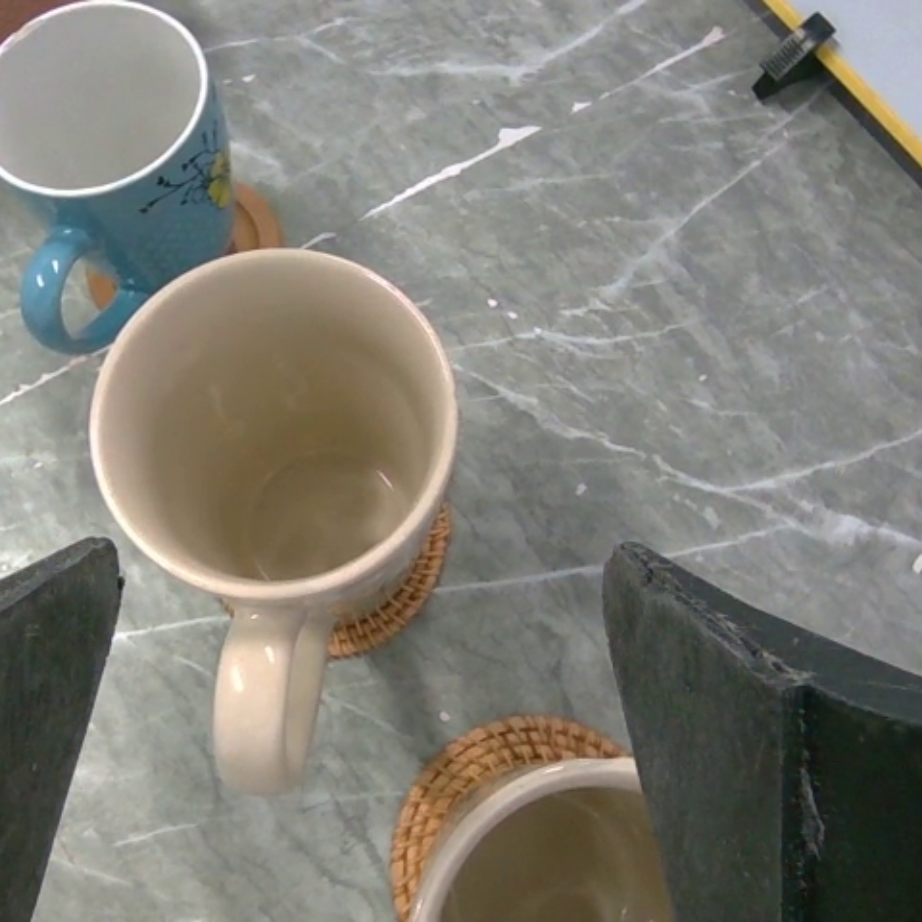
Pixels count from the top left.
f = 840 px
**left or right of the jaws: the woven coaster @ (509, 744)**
right

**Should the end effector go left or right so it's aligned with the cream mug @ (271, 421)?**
left

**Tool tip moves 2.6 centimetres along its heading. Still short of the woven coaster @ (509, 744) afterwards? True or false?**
true

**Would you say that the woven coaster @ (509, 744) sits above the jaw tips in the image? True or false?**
false

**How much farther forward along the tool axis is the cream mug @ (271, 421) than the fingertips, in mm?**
114 millimetres

